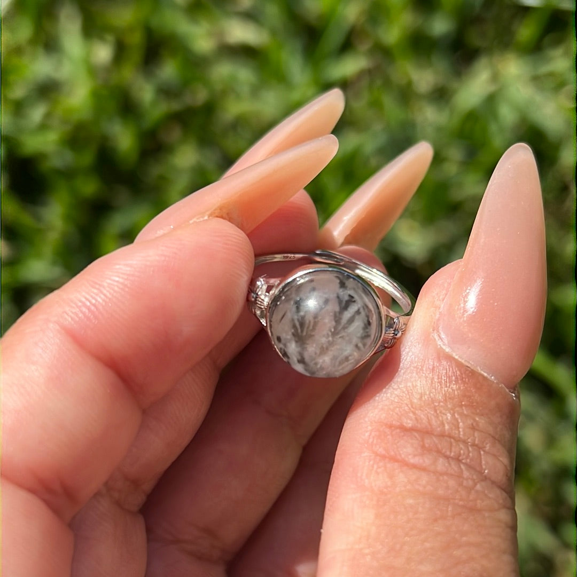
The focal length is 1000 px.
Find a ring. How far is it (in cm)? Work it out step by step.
Position in the image: (328, 311)
Edges: (247, 300), (406, 322)
Size in pixels = sqrt((406 - 247)**2 + (322 - 300)**2) = 161 px
Real size ~ 2.0 cm
Depth = focal length * real size / size in pixels = 1000 * 2.0 / 161 = 12.4 cm
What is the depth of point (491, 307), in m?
0.119
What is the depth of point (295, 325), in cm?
12.4
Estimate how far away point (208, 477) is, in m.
0.146
